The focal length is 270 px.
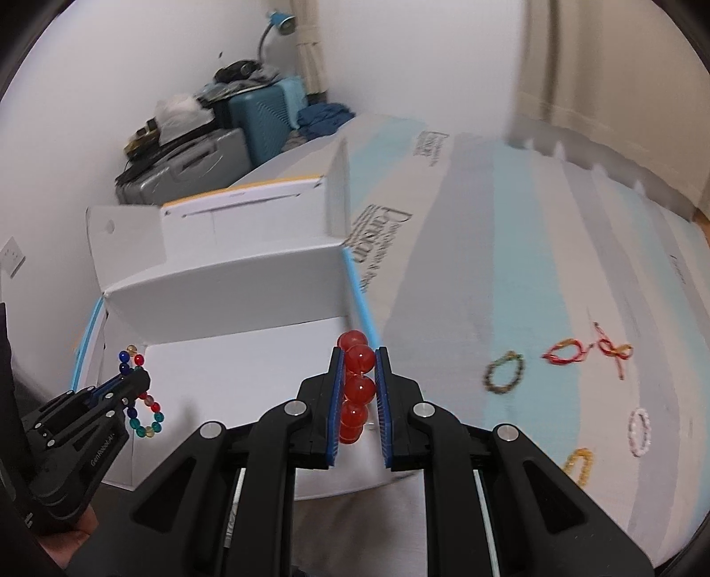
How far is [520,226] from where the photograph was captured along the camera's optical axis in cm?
55.5

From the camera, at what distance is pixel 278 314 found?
13.67 inches

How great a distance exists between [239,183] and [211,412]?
0.724m

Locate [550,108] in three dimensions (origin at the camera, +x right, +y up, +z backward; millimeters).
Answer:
(687, 665, -657)

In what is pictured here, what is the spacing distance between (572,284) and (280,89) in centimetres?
115.6

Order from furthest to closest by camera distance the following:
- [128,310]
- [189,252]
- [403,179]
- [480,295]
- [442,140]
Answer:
[442,140]
[403,179]
[189,252]
[480,295]
[128,310]

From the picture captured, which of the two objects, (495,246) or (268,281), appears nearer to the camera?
(268,281)

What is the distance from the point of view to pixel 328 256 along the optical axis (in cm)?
30.1

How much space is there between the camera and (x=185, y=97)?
1.893 ft

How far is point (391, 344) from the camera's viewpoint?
0.345m

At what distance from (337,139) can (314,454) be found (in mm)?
1075

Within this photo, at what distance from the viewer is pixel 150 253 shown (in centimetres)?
38.7

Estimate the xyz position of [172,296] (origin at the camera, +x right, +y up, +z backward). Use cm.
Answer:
(-23.7, -0.9, -28.1)

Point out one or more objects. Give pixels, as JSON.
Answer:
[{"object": "red round-bead bracelet", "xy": [356, 385]}]

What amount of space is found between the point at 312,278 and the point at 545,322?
356 millimetres

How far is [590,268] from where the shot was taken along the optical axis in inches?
17.93

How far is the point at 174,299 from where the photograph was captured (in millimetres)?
285

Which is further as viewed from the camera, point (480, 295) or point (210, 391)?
point (480, 295)
